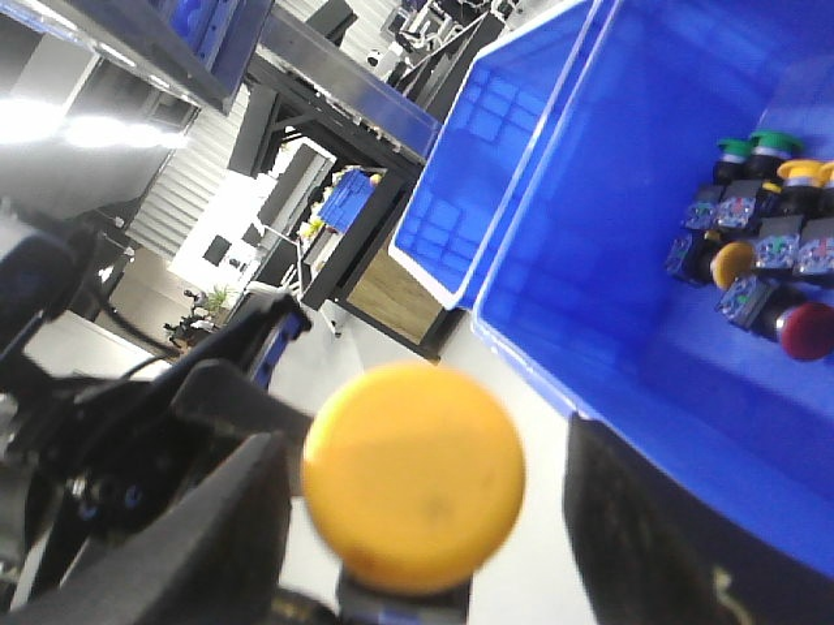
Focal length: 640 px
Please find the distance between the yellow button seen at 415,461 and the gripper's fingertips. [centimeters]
1.2 cm
